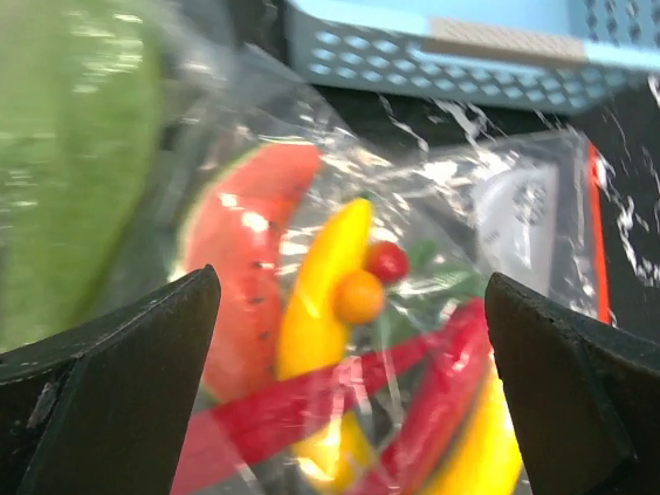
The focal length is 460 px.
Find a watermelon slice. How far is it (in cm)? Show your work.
Position in the image: (240, 258)
Edge pixels: (210, 390), (264, 146)
Size in pixels = sqrt((264 - 210)^2 + (390 - 146)^2) = 250 px
Physical size: about 12.1 cm
Depth = focal length * physical size / size in pixels = 460 * 12.1 / 250 = 22.3 cm
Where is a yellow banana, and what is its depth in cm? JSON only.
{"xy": [322, 293], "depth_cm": 22.2}
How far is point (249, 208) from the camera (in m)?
0.219
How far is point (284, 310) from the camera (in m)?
0.230
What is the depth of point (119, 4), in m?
0.173
